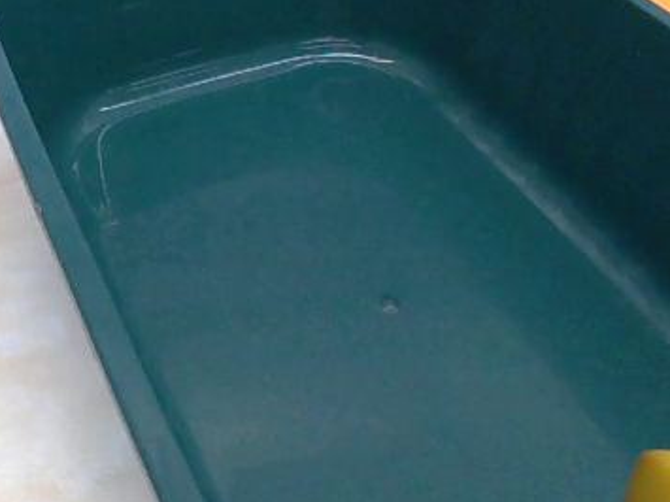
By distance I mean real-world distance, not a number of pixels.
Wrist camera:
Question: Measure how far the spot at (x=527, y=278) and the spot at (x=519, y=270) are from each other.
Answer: Roughly 3 millimeters.

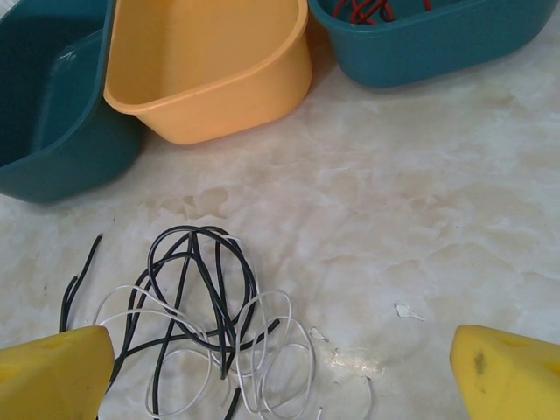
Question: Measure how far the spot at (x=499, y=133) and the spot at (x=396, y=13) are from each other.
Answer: Roughly 136 millimeters.

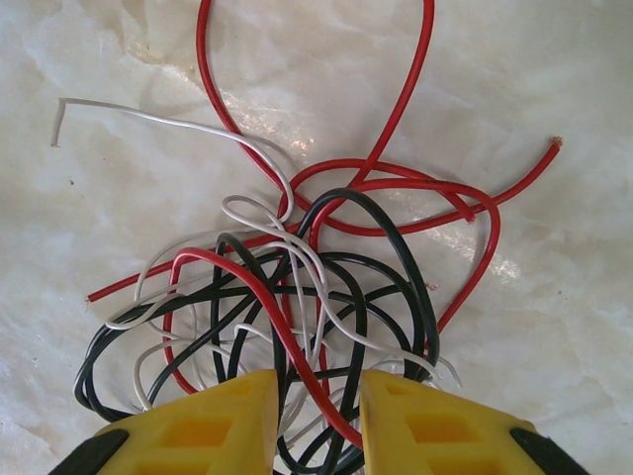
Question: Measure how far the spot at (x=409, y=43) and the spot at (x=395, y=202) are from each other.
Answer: Roughly 56 millimeters.

